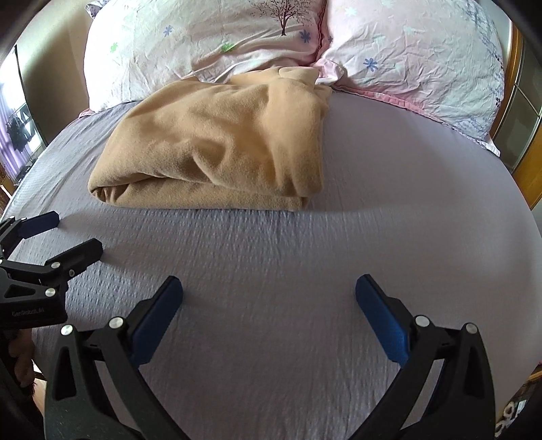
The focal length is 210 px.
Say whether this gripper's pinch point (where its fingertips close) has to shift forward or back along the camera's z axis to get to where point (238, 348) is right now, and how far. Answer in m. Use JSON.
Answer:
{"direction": "back", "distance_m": 0.040}

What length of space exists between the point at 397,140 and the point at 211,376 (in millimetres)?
293

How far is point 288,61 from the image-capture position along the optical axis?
0.270 m

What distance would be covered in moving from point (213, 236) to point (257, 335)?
0.066 m

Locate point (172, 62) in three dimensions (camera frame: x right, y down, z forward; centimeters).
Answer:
(-16.5, -26.8, 24.7)

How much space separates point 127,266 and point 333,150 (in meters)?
0.198

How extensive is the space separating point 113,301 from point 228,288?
0.079 meters

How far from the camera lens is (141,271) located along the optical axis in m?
0.112

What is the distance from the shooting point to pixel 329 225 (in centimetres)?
13.4

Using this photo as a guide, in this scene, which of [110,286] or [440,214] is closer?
[110,286]

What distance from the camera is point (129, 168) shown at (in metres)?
0.120

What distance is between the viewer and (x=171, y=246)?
12.3 centimetres

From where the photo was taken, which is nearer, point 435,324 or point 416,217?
point 435,324

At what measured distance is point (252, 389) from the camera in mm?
77

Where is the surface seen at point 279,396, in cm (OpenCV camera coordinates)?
(0.4, 8.5, 7.5)

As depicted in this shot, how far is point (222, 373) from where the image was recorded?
81 mm

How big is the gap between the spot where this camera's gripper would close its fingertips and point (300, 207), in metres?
0.050

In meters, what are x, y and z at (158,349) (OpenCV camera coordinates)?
(-0.061, 0.070, 0.085)

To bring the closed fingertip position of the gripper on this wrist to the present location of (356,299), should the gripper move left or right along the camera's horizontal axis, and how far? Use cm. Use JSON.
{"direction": "right", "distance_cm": 4.7}

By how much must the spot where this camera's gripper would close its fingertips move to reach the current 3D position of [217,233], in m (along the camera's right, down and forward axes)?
(-0.035, -0.029, 0.000)

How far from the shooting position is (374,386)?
0.073 m

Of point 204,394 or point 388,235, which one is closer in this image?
point 204,394

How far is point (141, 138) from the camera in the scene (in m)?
0.122

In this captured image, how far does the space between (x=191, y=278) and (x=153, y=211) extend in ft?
0.213

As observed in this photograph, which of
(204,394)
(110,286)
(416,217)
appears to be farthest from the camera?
(416,217)

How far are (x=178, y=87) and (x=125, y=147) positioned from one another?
0.358ft

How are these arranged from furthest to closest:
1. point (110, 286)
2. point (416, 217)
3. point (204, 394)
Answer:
1. point (416, 217)
2. point (110, 286)
3. point (204, 394)
